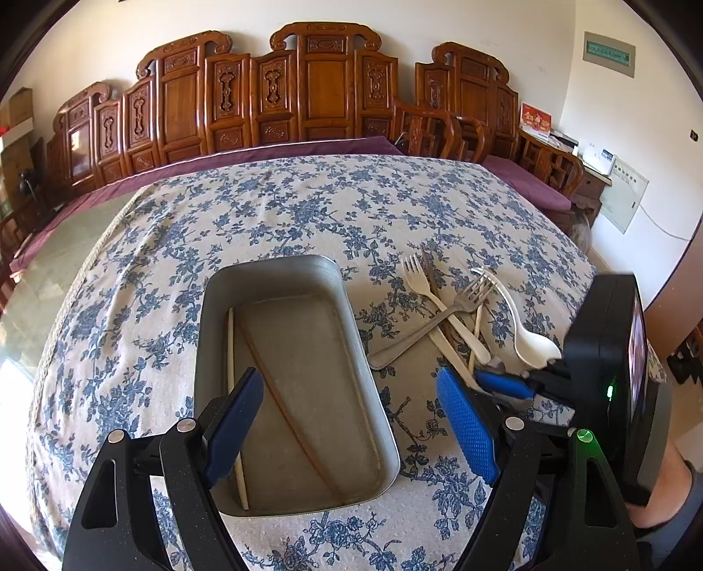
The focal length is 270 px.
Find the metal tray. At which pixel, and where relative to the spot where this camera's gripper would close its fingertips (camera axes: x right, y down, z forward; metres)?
(211, 308), offset (-0.125, -0.026, 0.090)

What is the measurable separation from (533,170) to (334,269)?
1565 millimetres

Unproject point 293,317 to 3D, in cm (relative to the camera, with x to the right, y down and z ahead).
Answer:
(-5.8, 1.9, 26.7)

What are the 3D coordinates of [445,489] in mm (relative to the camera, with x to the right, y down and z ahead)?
(73, 148, 162)

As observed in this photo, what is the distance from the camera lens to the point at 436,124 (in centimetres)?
81.3

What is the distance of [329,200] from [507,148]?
4.851 feet

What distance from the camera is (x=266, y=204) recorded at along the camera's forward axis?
1.389 feet

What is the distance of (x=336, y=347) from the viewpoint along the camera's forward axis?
0.248 metres

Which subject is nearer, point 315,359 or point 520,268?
point 315,359

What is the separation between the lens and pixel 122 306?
0.841 feet

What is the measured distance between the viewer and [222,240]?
352mm

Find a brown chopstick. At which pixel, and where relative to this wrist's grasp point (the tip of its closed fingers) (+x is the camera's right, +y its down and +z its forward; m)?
(277, 398), offset (-0.061, 0.049, 0.080)

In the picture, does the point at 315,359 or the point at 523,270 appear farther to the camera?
the point at 523,270

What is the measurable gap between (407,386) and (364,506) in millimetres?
110

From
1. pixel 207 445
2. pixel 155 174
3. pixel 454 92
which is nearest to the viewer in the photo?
pixel 207 445

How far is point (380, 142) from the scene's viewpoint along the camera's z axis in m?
1.083

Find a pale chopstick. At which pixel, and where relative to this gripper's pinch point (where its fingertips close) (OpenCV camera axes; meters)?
[231, 352], offset (-0.111, 0.014, 0.099)

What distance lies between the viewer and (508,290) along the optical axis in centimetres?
31.9

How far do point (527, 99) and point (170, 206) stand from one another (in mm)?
1967

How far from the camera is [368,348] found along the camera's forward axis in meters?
0.250
